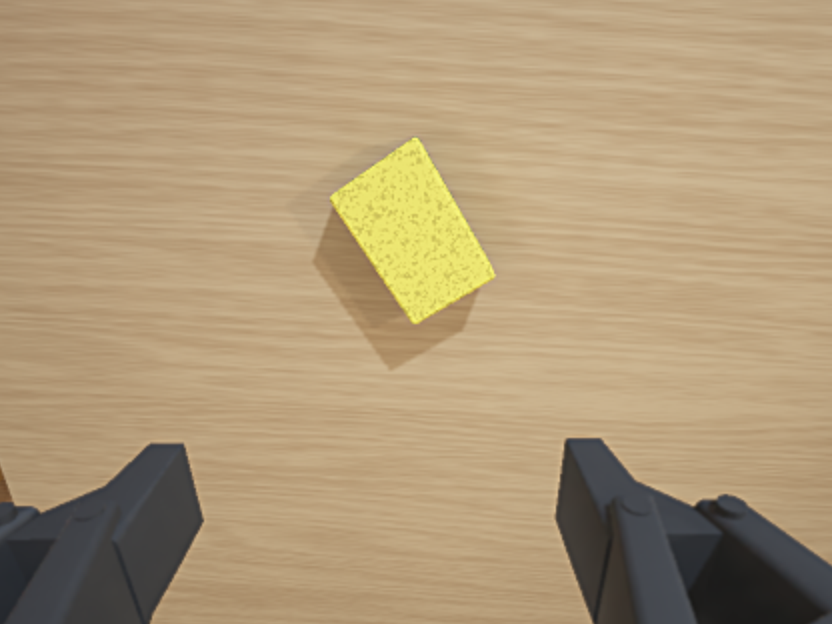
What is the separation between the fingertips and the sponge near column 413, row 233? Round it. 0.26 m
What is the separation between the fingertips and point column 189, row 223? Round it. 0.34 m
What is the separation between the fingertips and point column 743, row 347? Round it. 0.40 m
